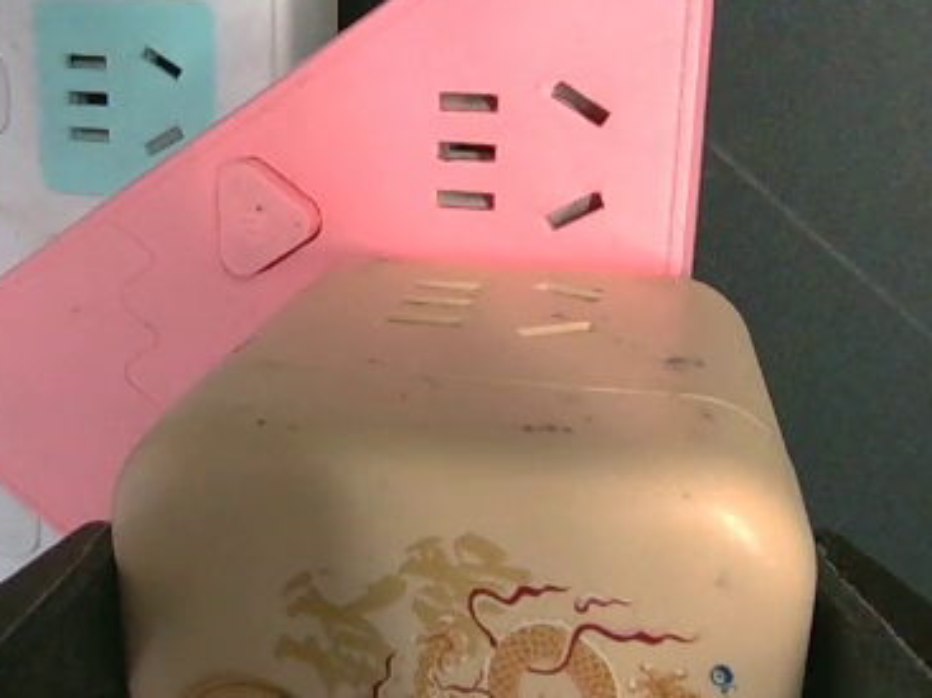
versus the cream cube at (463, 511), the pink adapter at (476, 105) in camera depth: farther
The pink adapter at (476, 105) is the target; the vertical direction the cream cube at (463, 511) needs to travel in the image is up.
